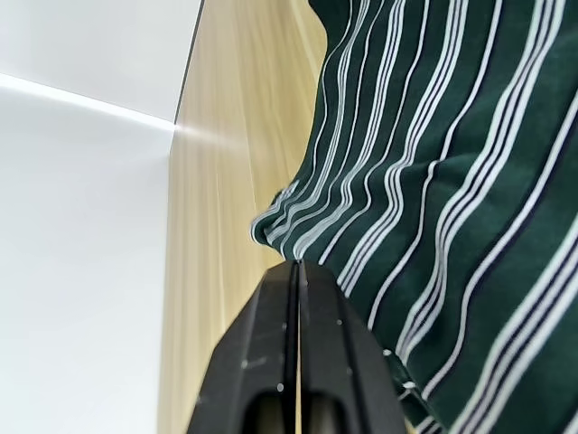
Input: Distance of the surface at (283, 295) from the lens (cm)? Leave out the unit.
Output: 7.1
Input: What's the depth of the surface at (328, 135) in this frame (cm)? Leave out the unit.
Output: 19.0
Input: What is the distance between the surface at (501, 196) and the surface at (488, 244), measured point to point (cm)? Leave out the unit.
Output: 1.8
